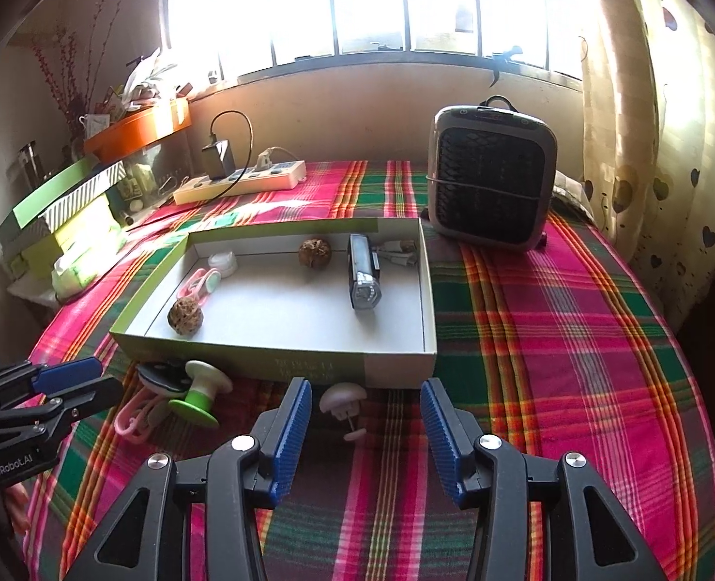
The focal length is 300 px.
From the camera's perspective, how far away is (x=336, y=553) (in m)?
0.099

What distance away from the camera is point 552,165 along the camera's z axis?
0.196 meters

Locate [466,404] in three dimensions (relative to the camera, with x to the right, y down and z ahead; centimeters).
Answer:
(6.4, 6.5, 15.6)

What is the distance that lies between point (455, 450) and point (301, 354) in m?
0.101

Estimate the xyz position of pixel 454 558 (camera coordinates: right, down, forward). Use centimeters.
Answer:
(4.5, 12.4, 9.1)

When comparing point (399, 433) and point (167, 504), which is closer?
point (167, 504)

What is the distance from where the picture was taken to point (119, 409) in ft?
0.530

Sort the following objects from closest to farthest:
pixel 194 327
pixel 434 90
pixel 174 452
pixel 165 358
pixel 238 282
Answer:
pixel 174 452
pixel 165 358
pixel 194 327
pixel 238 282
pixel 434 90

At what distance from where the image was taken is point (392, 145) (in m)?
0.555

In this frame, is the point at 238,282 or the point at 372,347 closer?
the point at 372,347

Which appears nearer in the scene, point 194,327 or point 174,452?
point 174,452

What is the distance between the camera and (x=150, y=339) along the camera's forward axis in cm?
16.6

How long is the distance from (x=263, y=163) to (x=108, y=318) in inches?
13.59

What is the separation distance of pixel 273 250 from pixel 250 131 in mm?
450

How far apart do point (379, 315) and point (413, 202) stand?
0.210 metres

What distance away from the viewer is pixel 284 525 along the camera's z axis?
111 mm

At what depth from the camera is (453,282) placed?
24.0 cm

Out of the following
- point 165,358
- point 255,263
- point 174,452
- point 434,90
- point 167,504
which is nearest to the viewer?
point 167,504

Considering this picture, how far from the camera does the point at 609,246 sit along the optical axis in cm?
27.7

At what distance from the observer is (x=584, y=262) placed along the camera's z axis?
25.2 cm

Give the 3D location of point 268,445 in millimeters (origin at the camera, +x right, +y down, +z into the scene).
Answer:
(-26, 44, 74)

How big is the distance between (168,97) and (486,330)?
713 millimetres

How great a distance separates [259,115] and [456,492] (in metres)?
0.706
